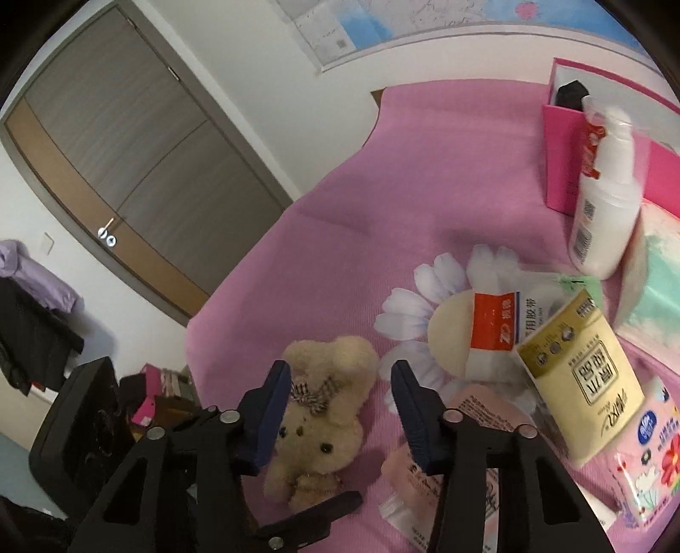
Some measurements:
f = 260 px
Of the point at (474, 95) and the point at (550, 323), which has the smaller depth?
The point at (550, 323)
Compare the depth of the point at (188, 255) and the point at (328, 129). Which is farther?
The point at (188, 255)
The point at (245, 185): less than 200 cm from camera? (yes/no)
Yes
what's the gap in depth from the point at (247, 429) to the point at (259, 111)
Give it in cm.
74.7 cm
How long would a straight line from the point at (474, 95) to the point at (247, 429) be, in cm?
44.8 cm
